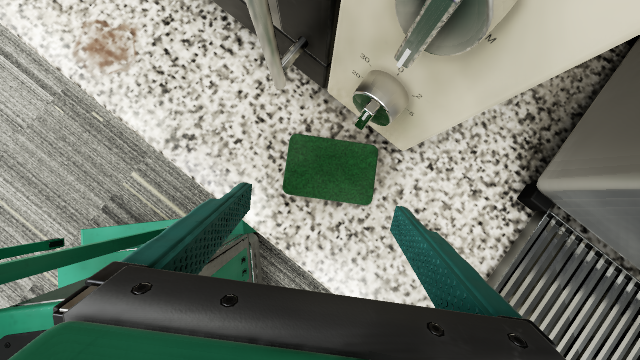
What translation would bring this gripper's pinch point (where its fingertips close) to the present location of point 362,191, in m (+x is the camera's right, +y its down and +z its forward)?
(0.042, -0.012, 0.038)

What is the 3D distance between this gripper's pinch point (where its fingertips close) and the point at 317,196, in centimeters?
3.7

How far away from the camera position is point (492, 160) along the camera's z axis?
0.286 m

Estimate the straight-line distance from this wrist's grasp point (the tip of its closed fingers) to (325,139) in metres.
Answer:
0.078

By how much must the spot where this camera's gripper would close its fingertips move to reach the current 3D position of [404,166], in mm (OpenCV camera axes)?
(98, -40, 74)

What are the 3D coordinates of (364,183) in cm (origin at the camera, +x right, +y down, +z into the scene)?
(4.6, 0.4, 24.6)

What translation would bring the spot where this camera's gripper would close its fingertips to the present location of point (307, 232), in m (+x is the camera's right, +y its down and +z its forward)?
(-0.017, 0.036, 0.065)

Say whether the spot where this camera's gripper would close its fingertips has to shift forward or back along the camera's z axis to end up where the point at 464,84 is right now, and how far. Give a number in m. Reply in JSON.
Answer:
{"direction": "back", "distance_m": 0.074}

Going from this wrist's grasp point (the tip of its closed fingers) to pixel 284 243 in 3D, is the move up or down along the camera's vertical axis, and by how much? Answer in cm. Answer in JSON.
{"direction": "down", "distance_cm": 4.9}

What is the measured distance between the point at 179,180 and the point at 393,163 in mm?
1077

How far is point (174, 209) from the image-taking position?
41.95 inches

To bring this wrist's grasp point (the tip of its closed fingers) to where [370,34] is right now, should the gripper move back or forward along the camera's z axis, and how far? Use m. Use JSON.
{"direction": "back", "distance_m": 0.058}

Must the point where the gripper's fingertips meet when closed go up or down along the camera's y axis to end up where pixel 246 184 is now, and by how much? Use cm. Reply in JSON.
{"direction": "up", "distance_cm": 2.0}

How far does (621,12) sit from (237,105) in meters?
0.283

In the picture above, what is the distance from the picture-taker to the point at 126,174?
3.506 ft

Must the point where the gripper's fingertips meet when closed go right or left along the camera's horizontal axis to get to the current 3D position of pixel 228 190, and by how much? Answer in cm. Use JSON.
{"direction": "left", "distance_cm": 10.8}

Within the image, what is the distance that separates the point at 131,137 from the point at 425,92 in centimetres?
131.9

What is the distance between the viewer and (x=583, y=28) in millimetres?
81

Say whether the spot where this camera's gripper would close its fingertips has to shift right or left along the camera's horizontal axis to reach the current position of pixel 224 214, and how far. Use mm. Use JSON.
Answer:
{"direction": "left", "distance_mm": 61}

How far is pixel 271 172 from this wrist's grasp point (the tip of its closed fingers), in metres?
0.096
